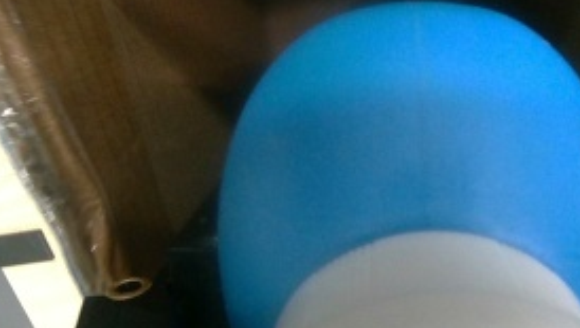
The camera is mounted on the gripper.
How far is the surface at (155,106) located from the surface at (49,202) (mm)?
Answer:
28mm
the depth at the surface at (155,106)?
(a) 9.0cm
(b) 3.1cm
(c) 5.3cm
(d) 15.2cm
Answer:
(a)
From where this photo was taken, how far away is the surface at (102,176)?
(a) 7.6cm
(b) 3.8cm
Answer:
(a)
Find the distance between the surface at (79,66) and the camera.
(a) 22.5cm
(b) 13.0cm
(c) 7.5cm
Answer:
(c)
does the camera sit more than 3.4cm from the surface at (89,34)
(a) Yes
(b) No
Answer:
(a)
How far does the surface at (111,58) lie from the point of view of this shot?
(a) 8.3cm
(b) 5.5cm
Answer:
(a)
